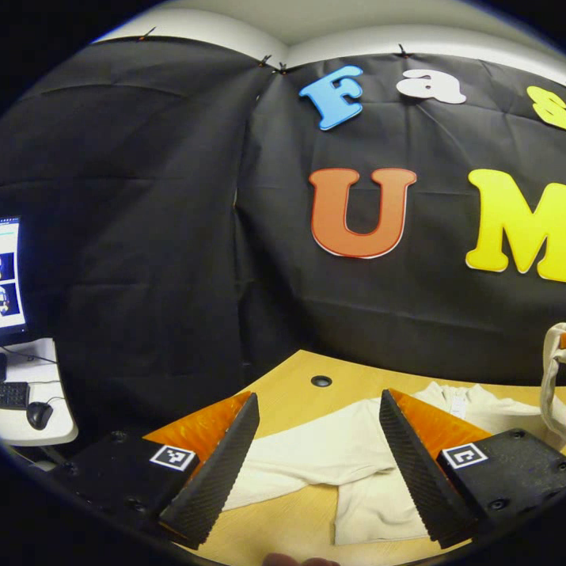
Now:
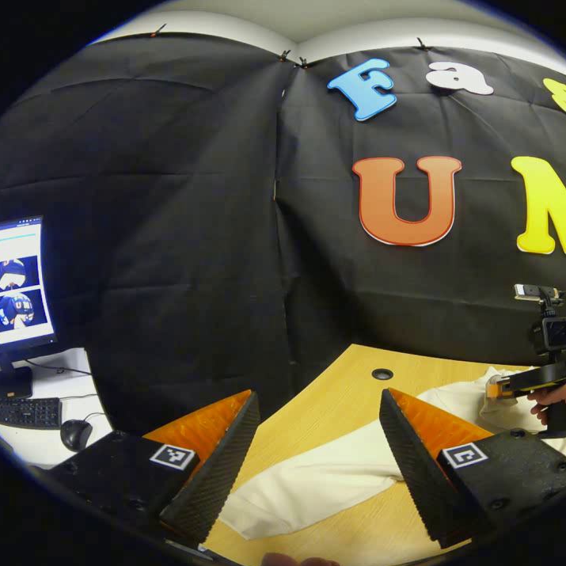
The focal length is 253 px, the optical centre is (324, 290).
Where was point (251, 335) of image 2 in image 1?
[204, 335]
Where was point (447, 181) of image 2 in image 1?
[400, 194]
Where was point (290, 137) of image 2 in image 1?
[255, 145]
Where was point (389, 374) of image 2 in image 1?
[328, 381]
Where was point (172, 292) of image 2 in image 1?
[133, 291]
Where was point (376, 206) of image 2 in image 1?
[328, 217]
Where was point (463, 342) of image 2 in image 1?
[406, 354]
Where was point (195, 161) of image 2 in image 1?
[162, 166]
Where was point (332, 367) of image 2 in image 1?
[274, 371]
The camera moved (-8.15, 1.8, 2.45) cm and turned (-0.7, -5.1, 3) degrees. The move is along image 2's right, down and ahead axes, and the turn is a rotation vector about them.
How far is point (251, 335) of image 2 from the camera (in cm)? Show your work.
Same point in image 1: (204, 335)
Lens distortion: too large to triangulate
Depth ≈ 73.1 cm
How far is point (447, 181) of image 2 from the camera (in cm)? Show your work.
Same point in image 1: (400, 194)
Lens distortion: too large to triangulate
Depth ≈ 52.6 cm
